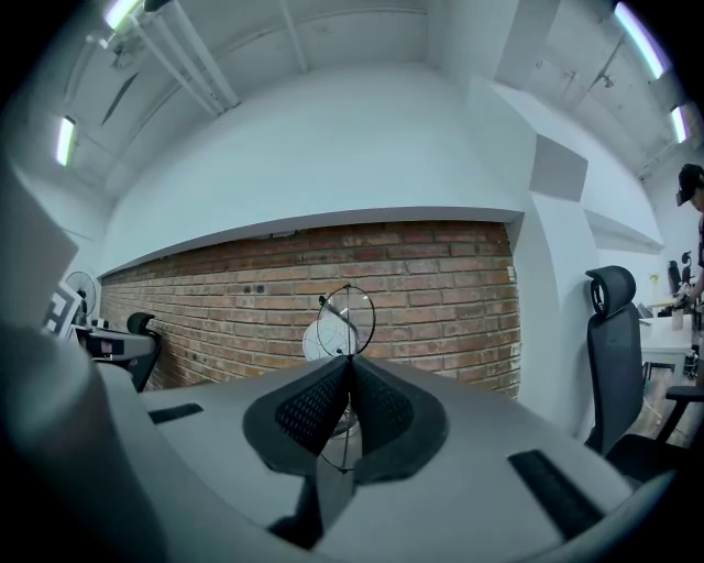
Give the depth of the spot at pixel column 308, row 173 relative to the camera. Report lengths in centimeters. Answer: 54.0cm
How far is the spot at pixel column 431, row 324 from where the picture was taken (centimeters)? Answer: 53.4cm
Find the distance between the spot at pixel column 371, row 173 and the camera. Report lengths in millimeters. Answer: 508mm
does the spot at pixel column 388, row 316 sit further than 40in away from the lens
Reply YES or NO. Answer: NO
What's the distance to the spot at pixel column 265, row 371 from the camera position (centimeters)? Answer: 57.2cm
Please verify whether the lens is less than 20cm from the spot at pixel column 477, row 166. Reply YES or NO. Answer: NO
